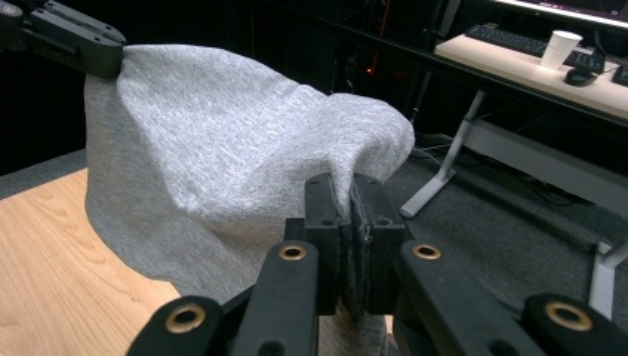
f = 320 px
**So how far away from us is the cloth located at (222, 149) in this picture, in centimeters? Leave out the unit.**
18.2

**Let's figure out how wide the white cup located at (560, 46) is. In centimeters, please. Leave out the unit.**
6.4

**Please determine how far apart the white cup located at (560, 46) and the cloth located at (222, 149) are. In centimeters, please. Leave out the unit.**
112.7

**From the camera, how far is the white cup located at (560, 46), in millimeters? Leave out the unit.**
925

